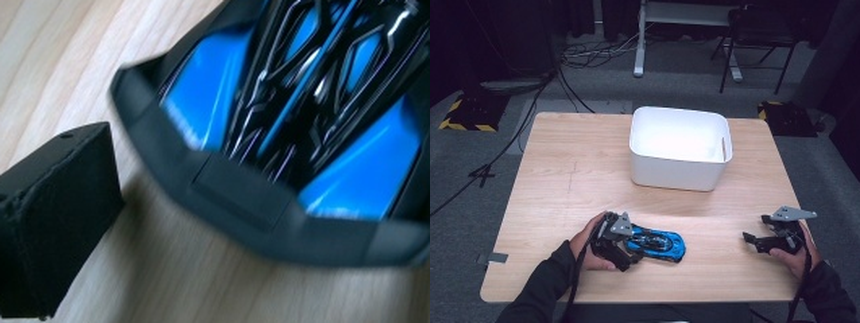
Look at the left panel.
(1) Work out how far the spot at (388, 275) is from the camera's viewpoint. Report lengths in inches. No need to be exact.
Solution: 3 inches
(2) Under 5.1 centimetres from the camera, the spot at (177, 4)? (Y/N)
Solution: N
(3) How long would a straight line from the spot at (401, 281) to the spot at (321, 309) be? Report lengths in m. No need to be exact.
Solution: 0.02 metres
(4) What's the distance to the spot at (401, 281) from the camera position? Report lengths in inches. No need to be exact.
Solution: 3 inches
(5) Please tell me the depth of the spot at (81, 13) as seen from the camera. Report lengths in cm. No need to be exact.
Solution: 12 centimetres
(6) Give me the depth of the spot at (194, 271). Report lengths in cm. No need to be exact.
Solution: 9 centimetres
